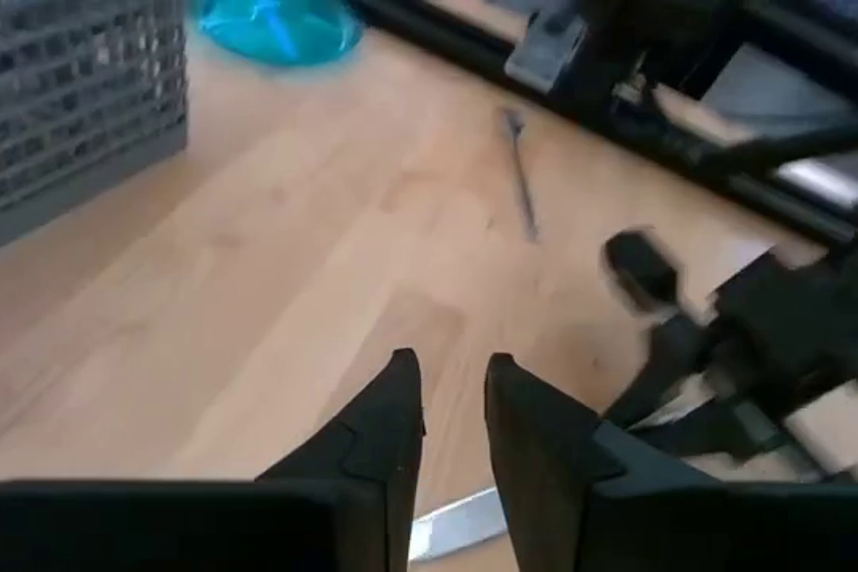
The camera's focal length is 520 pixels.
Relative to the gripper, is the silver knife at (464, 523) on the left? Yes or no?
No.
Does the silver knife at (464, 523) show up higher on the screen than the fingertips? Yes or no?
No.
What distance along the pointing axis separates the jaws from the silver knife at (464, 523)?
9.4 cm.
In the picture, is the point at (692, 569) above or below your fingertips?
Below.
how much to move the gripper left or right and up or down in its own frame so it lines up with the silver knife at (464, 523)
Right 1.5 cm and down 13.1 cm.
